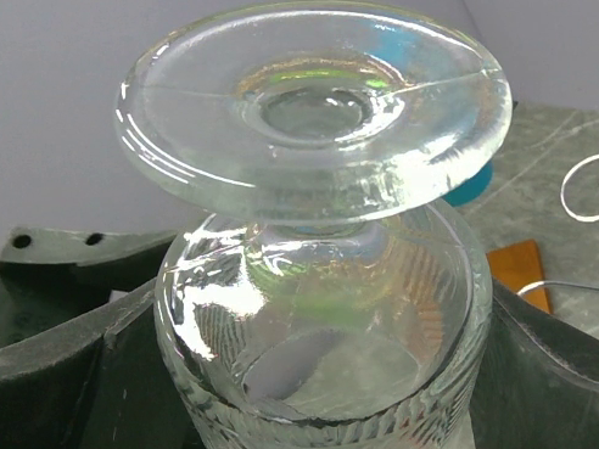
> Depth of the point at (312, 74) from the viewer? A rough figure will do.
9 centimeters
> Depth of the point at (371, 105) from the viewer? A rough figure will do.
9 centimeters
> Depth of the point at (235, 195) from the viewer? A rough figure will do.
8 centimeters
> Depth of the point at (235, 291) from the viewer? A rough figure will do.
10 centimeters
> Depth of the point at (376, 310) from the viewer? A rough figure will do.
10 centimeters
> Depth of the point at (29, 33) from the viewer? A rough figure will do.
53 centimeters
